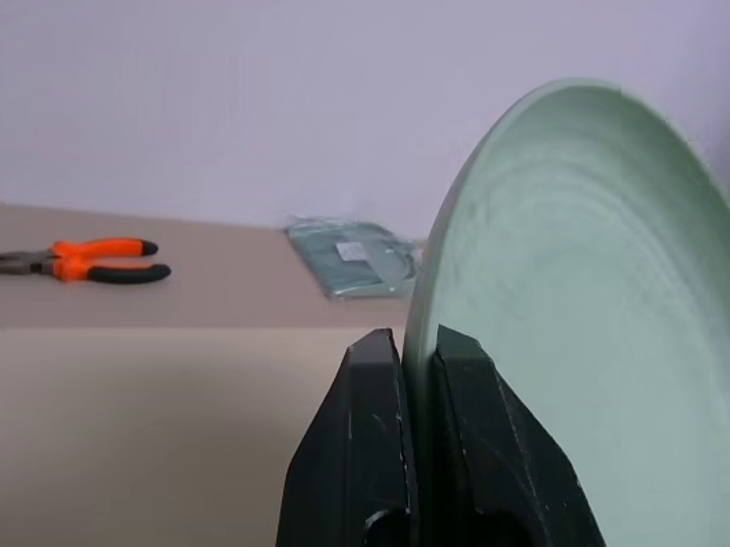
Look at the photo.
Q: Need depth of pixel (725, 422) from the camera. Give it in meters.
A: 0.194 meters
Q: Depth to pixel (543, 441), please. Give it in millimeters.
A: 66 millimeters
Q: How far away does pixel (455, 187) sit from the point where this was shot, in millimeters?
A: 115 millimeters
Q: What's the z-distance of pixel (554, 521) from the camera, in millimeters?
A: 59 millimeters
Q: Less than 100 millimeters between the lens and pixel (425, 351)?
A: Yes
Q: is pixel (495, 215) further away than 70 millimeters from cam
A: Yes
